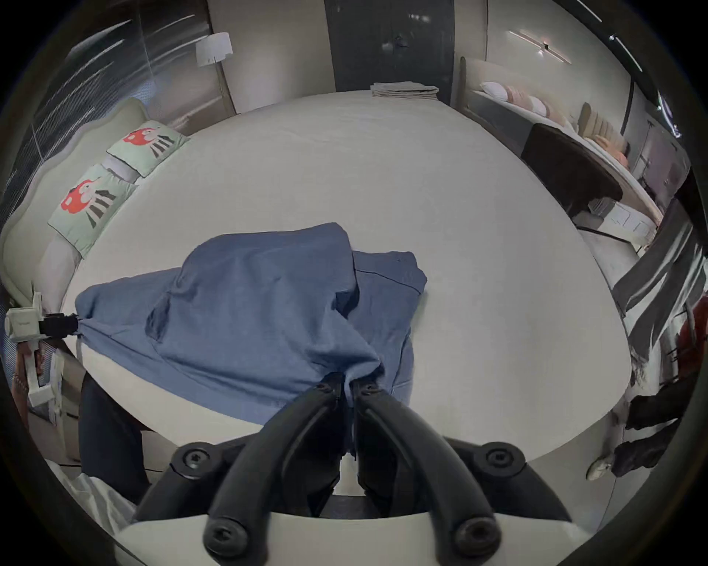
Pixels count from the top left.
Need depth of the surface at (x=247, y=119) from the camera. 28.7 in
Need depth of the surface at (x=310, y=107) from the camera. 24.8 in
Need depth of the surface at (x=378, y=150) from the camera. 13.0 in
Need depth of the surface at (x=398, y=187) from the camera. 10.3 in
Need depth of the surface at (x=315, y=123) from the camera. 18.4 in
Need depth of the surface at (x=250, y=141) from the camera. 17.8 in
